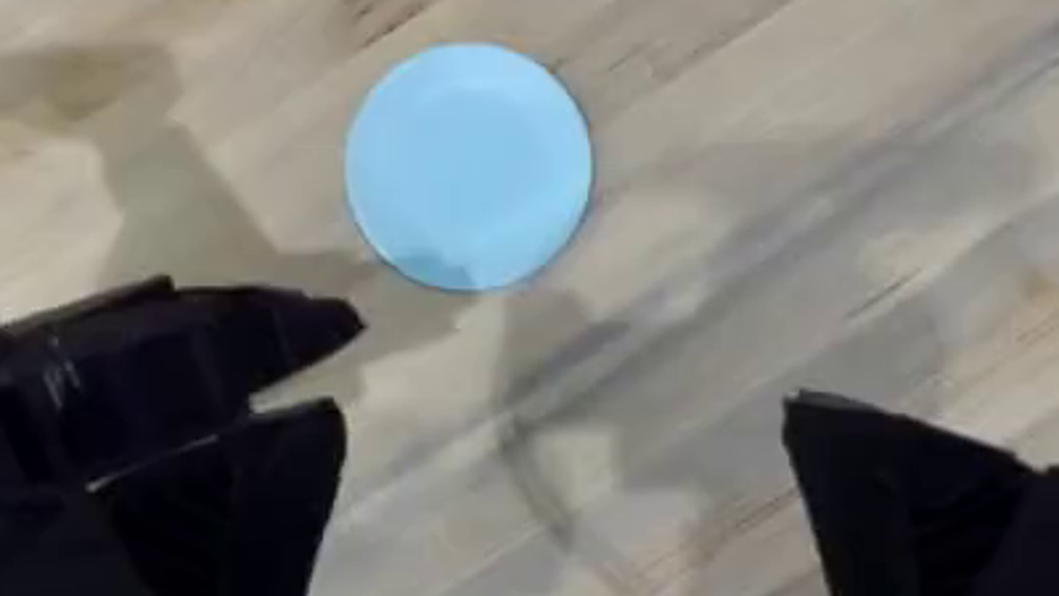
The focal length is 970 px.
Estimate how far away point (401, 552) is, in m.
0.459
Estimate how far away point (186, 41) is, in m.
0.460
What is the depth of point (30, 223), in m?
0.463
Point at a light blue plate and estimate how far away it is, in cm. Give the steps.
Location: (467, 144)
Endpoints: (345, 168), (591, 168)
Size in pixels = 591 - 345 = 246 px
Physical size ~ 11.5 cm
Distance from the camera = focal length * physical size / size in pixels = 970 * 11.5 / 246 = 45.3 cm
